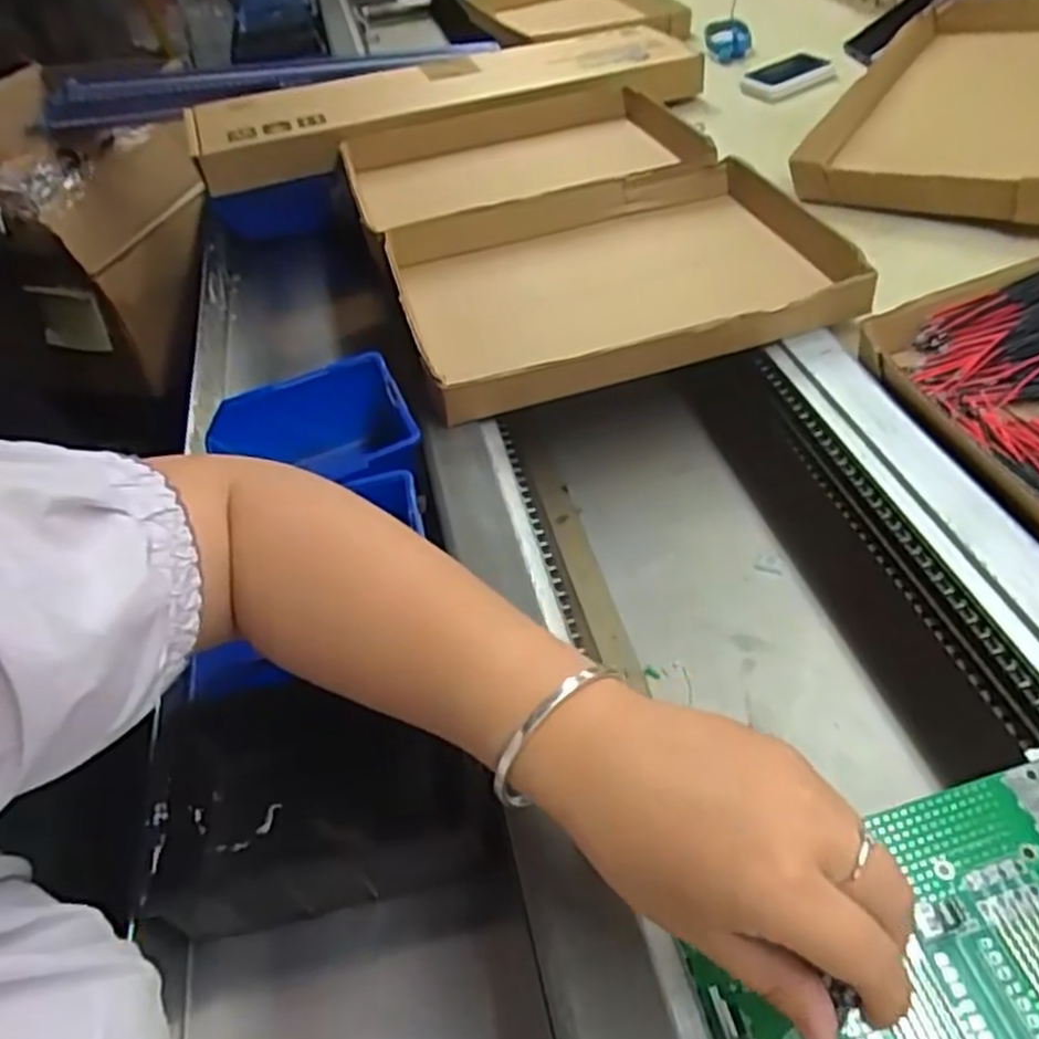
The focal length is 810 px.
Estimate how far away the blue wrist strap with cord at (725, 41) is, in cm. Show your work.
Endpoints: (704, 41), (752, 41)
Actual size ≈ 6.2 cm
Size in the image = 752 − 704 = 48 px
Depth = focal length × actual size ÷ size in the image = 810 × 6.2 ÷ 48 = 104.6 cm
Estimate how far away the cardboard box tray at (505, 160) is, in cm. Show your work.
Endpoints: (351, 191), (678, 117)
Actual size ≈ 33.4 cm
Size in the image = √((678 − 351)² + (191 − 117)²) = 335 px
Depth = focal length × actual size ÷ size in the image = 810 × 33.4 ÷ 335 = 80.8 cm
